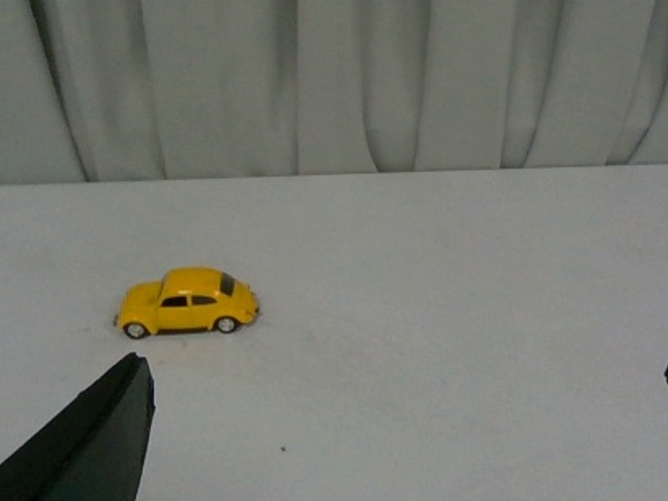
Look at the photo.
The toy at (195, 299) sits 46.0 cm from the camera.
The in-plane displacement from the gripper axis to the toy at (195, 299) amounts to 10.6 cm left and 21.3 cm down.
